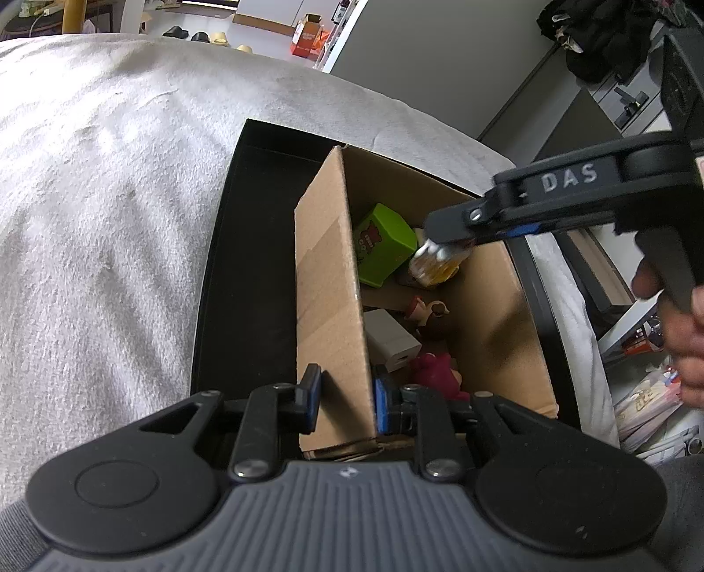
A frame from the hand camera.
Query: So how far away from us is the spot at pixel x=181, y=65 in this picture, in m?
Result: 0.417
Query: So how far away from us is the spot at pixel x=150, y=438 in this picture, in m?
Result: 0.062
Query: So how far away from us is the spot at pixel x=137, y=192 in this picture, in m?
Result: 0.247
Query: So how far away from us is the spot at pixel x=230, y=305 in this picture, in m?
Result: 0.228
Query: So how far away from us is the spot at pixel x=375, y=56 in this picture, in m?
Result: 1.284
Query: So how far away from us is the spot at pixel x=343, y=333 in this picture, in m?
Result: 0.152
